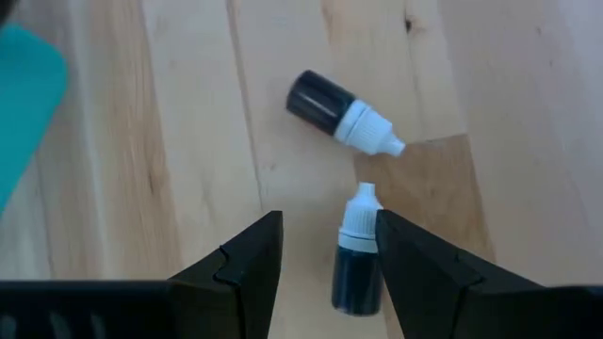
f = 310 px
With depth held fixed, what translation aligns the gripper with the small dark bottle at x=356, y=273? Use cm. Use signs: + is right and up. [0.9, -1.7]
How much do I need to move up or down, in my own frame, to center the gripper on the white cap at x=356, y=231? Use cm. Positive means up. -0.3
